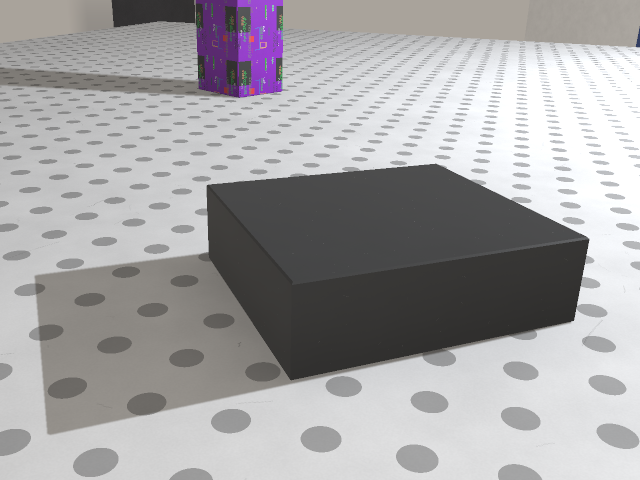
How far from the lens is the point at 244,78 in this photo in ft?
2.558

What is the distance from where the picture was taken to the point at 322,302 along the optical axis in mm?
246

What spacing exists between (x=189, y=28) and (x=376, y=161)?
117.2 centimetres

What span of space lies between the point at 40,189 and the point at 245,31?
381mm

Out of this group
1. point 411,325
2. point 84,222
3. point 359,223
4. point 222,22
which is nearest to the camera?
point 411,325

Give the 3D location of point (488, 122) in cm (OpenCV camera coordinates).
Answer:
(17.2, -12.0, 69.6)

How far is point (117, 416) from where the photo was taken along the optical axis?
0.231 meters

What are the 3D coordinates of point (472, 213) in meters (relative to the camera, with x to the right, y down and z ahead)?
(0.070, -0.012, 0.311)

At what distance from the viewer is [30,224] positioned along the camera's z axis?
15.51 inches

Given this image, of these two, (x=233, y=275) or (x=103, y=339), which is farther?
(x=233, y=275)

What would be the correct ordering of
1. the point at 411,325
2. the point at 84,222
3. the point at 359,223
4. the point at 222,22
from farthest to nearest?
the point at 222,22, the point at 84,222, the point at 359,223, the point at 411,325

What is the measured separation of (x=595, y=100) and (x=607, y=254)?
0.524 m

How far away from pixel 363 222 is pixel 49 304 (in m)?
0.144

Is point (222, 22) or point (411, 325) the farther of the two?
point (222, 22)

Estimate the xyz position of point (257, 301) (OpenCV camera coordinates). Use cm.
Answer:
(-2.6, 2.5, 28.0)

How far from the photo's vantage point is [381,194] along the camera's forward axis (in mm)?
333

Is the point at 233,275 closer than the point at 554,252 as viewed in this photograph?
No

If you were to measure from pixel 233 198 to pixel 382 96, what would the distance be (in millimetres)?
533

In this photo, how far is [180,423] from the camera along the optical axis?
22.8 centimetres

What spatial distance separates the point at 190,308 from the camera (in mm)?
304

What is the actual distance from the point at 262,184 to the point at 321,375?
0.394 feet

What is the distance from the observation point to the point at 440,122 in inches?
27.14

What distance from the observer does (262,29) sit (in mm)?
780
